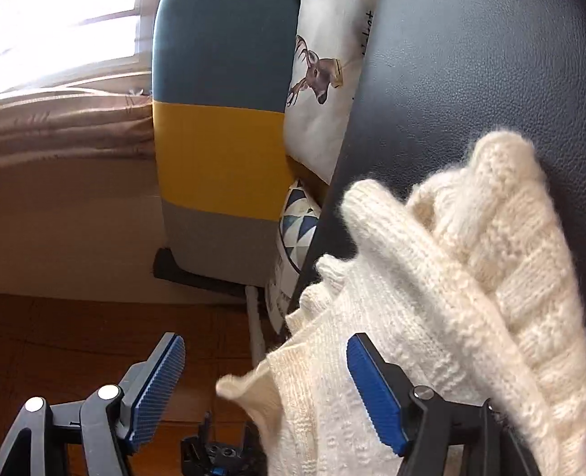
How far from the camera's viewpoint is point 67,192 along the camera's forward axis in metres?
1.008

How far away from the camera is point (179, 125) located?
0.753m

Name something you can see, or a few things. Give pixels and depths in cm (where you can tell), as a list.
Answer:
- wooden floor (43,351): 106.2 cm
- sweater (473,297)

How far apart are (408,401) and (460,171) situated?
107 millimetres

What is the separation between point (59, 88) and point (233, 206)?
85.8cm

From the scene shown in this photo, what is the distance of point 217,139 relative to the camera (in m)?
0.781

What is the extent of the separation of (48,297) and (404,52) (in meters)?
2.202

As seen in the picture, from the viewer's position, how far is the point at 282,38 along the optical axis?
23.15 inches

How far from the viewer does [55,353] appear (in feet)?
3.585

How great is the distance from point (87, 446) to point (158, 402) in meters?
0.035

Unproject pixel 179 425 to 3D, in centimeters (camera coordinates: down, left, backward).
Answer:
(95.7, 56.2, -110.3)

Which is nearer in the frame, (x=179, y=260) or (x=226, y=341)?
(x=179, y=260)

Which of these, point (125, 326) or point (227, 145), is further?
point (125, 326)

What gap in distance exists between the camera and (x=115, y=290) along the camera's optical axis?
148.2 centimetres

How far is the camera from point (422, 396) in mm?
62

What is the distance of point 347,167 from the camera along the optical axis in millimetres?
253

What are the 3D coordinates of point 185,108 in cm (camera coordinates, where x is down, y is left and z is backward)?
(-39.0, 30.6, -71.8)
